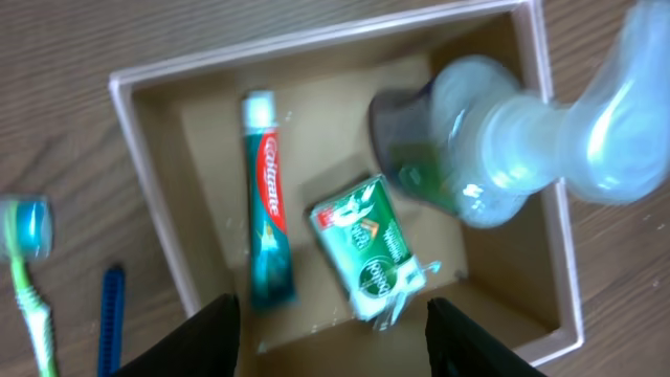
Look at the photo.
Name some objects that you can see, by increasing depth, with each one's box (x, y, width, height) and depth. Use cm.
1. clear plastic bottle: [371, 1, 299, 226]; 13.9 cm
2. teal cylindrical container: [0, 196, 52, 66]; 20.7 cm
3. green toothbrush: [0, 199, 58, 178]; 20.7 cm
4. beige storage box: [110, 0, 472, 376]; 22.3 cm
5. green soap packet: [310, 175, 116, 150]; 23.0 cm

